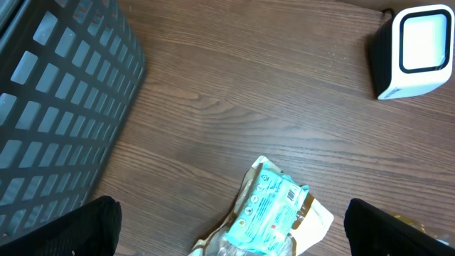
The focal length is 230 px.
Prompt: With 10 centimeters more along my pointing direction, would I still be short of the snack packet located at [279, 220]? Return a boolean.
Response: true

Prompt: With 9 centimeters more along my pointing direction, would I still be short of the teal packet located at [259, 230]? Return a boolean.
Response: true

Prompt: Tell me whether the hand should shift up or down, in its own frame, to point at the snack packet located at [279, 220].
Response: Move down.

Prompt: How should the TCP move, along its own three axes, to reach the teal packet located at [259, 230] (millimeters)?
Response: You'd move 45 millimeters right, 203 millimeters down and 162 millimeters forward.

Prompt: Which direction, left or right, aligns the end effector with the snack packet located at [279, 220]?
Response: For the snack packet located at [279, 220], it's right.

